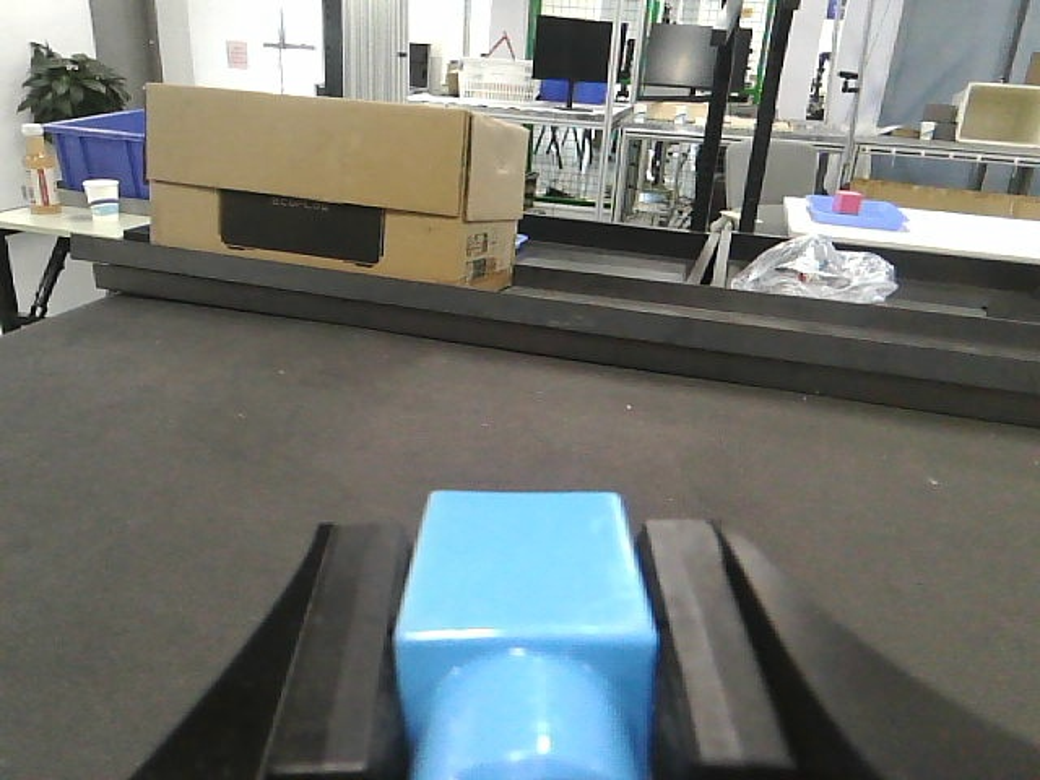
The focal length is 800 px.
Prompt: From where this photo was taken, how far away is the plastic bag at 803,267? A rough figure will do.
Response: Approx. 1.5 m

Prompt: From where this photo was taken, how far away is the blue bin at 99,147? A rough figure will do.
Response: Approx. 1.6 m

Prompt: From where this photo was taken, how far away is the box at 327,182? A rough figure will do.
Response: Approx. 1.0 m

Prompt: how wide the box at 327,182 is? A rough figure will do.
Response: Approx. 0.2 m

